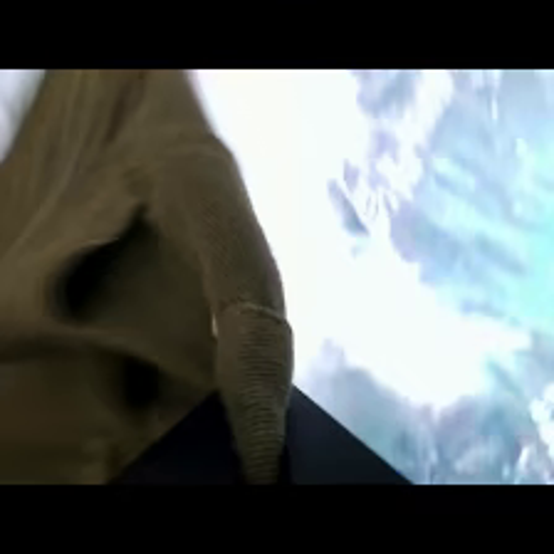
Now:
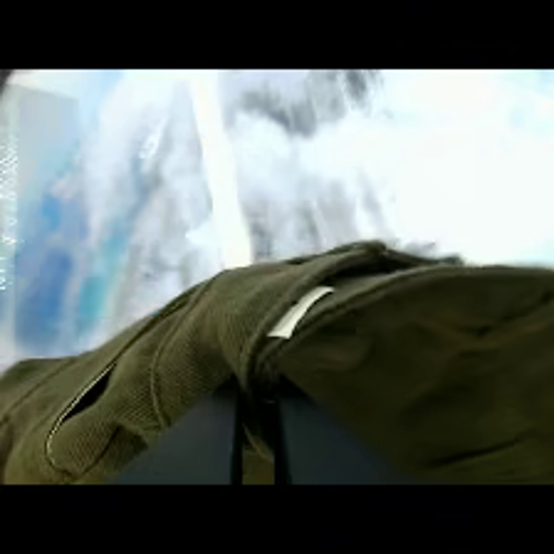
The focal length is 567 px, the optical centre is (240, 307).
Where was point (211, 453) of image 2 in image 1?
on the gripper
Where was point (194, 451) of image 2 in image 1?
on the gripper
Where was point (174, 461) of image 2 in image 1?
on the gripper
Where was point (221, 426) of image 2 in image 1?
on the gripper
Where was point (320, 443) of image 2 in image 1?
on the gripper
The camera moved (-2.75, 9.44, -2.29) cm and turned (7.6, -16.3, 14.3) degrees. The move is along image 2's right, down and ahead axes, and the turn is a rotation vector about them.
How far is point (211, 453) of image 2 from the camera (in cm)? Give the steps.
In image 1: it moves with the camera, so can't triangulate
Depth ~ 11.5 cm
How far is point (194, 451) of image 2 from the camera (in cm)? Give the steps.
In image 1: it moves with the camera, so can't triangulate
Depth ~ 11.5 cm
